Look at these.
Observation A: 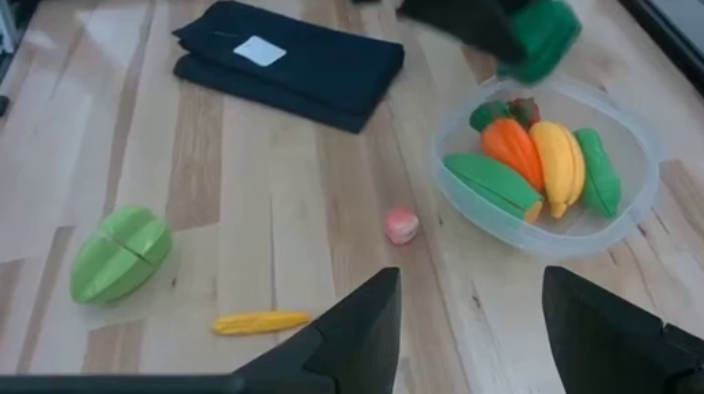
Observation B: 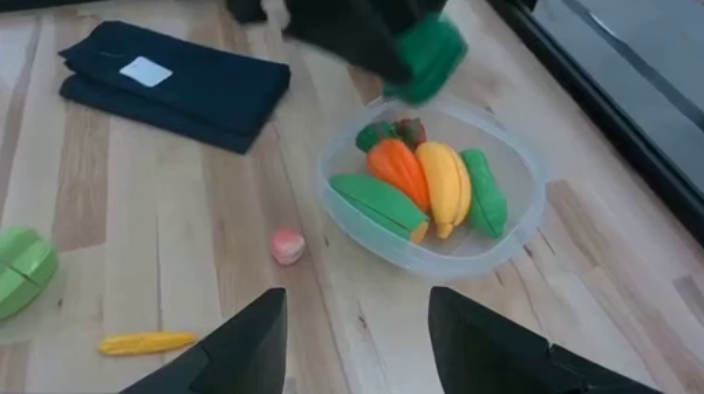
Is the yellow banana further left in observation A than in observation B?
no
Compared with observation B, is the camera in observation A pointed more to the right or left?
left
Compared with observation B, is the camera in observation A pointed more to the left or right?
left
